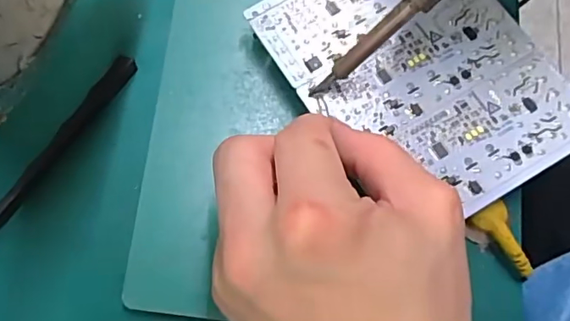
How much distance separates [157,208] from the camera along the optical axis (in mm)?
221

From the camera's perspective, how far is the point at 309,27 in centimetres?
24.4

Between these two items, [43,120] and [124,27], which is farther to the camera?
[124,27]

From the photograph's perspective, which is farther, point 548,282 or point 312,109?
point 548,282

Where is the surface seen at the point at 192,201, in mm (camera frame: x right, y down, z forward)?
(-43, 19, 225)

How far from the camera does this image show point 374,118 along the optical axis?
0.763ft

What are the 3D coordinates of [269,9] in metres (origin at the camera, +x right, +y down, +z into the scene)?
(-0.008, -0.073, 0.245)

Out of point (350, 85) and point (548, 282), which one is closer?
point (350, 85)

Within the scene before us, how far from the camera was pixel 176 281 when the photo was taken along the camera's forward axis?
0.697 ft

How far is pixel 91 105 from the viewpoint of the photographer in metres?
0.235

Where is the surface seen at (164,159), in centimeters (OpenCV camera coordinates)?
(-5.7, 0.0, 22.9)

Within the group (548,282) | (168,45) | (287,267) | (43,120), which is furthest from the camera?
(548,282)

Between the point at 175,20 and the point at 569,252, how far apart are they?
0.323m

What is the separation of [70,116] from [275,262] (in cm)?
14.2

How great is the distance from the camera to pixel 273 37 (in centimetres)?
24.2

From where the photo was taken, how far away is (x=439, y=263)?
0.156 meters

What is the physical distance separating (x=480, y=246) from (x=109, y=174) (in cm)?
17.7

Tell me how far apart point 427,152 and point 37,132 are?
0.180 m

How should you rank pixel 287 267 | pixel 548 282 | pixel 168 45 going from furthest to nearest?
1. pixel 548 282
2. pixel 168 45
3. pixel 287 267

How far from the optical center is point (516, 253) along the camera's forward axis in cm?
23.1

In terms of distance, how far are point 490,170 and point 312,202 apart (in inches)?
4.68

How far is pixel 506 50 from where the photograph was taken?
9.64 inches

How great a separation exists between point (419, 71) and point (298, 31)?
5.9cm
